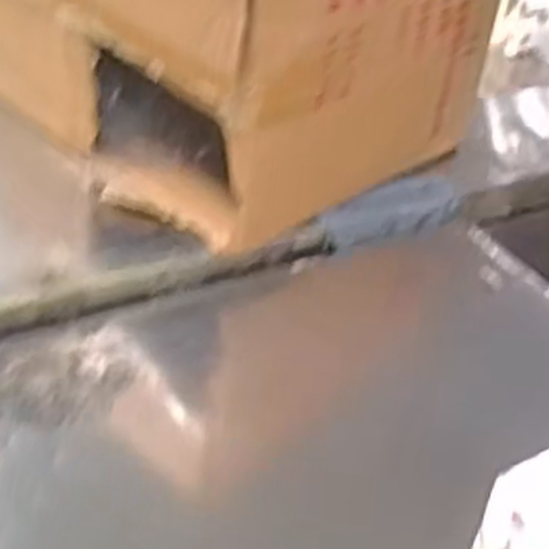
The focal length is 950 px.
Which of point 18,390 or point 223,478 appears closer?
point 18,390

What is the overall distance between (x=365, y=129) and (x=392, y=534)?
0.477 metres

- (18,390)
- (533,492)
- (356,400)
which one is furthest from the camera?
(356,400)

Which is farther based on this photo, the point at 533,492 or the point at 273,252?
the point at 273,252

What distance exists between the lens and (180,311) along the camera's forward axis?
0.997 metres

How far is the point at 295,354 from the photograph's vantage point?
1.136m

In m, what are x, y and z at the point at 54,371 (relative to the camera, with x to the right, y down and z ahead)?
(-0.207, 0.091, 0.883)

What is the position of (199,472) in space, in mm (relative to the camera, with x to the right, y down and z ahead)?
(-92, 241, 1144)

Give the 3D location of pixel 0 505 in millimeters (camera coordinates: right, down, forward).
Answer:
(-224, 188, 760)

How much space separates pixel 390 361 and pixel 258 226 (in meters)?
0.257

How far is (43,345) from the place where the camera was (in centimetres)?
91.2

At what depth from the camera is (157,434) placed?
1130 mm

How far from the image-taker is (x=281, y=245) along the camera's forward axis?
1.036 meters

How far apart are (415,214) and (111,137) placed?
0.367 metres

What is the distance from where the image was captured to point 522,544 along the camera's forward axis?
2.053 ft

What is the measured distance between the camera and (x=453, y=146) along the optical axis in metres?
1.194

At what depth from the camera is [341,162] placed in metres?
1.035

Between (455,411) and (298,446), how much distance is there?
0.192 meters

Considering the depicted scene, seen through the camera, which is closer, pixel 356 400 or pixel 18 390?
pixel 18 390

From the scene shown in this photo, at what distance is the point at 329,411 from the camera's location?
114.0cm

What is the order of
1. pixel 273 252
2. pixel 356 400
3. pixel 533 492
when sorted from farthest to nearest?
pixel 356 400, pixel 273 252, pixel 533 492

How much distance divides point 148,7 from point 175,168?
0.230m

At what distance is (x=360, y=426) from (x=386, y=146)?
33.1cm
